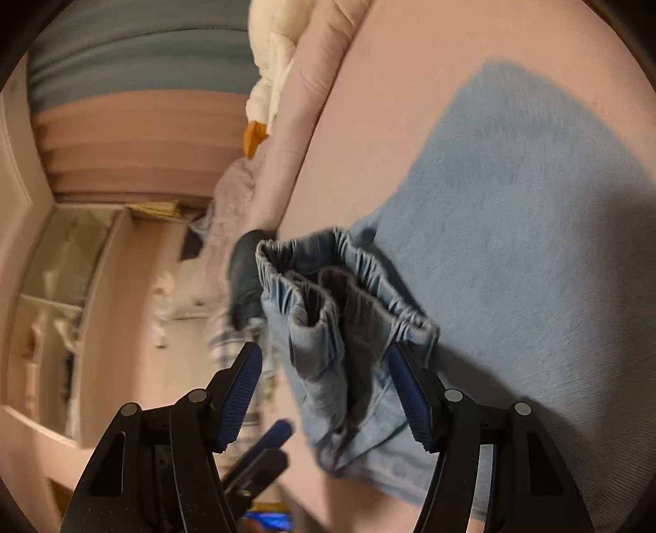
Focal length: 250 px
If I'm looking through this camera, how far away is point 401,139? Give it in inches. 7
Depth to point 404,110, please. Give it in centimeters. 16
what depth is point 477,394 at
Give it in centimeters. 9
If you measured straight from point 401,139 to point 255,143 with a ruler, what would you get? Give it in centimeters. 63
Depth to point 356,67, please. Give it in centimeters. 26
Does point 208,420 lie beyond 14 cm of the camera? No.
